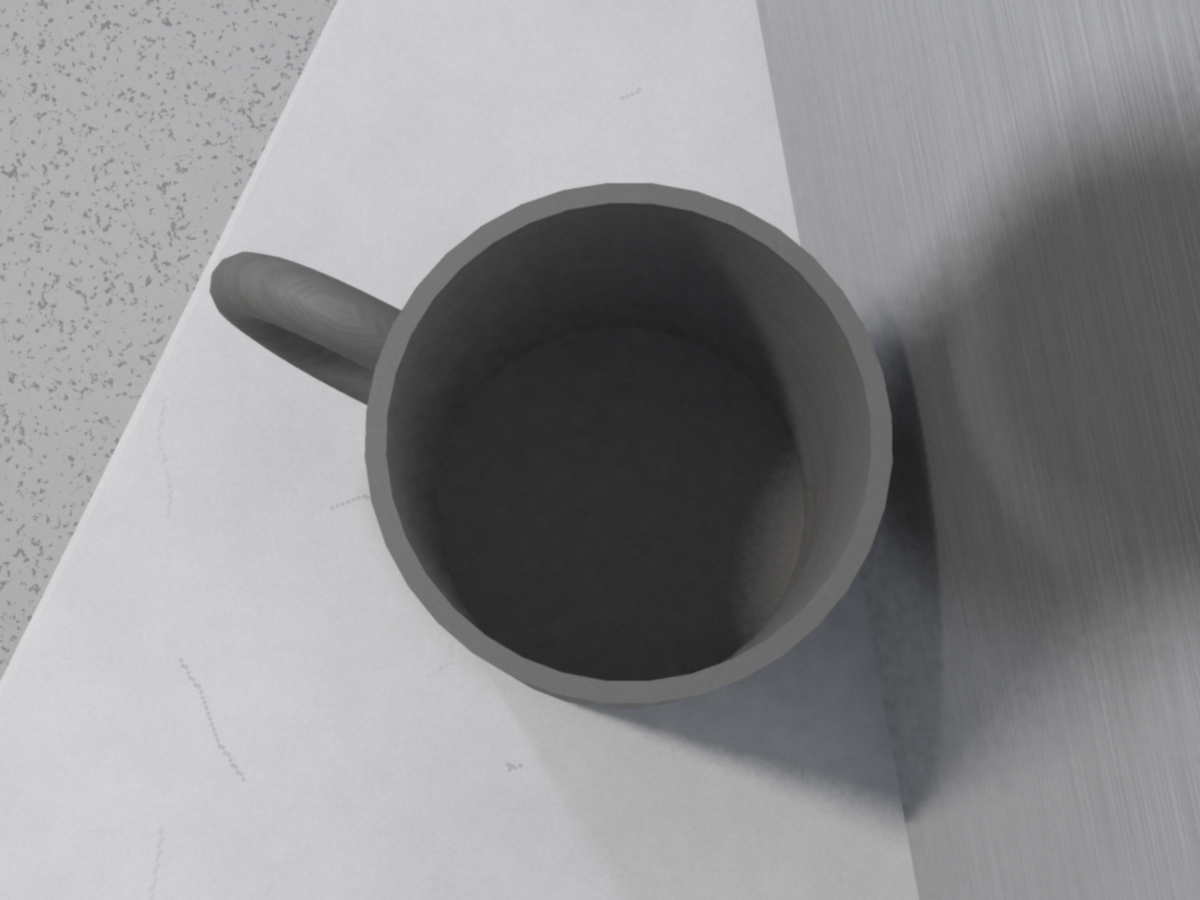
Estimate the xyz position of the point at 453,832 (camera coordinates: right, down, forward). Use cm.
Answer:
(-2.7, 7.0, 32.1)

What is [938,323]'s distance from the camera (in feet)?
0.764

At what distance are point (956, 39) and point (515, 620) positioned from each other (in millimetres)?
154

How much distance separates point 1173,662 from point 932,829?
141 millimetres

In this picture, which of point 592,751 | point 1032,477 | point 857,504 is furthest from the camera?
point 592,751

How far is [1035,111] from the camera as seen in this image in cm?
17.6

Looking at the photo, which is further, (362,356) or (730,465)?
(730,465)

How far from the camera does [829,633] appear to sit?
32.6 centimetres

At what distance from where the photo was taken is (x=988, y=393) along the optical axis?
213 millimetres

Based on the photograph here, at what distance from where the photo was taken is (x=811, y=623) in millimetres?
243

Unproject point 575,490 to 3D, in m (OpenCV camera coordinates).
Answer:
(-0.005, 0.007, 0.326)

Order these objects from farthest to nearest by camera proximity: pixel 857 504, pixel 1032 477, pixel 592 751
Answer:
pixel 592 751 > pixel 857 504 > pixel 1032 477

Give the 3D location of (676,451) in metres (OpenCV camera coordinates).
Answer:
(0.014, 0.000, 0.327)

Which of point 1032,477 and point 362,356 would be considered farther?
point 362,356

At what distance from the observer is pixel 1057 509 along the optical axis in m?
0.191

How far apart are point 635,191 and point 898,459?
0.061 meters

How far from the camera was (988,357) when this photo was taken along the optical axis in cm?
21.0

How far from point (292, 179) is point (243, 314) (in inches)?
2.79

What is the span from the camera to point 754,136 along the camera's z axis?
341mm

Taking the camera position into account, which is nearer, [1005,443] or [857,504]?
[1005,443]

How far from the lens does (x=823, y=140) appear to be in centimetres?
29.6

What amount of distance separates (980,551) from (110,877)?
0.177 metres

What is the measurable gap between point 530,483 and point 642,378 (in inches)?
1.13
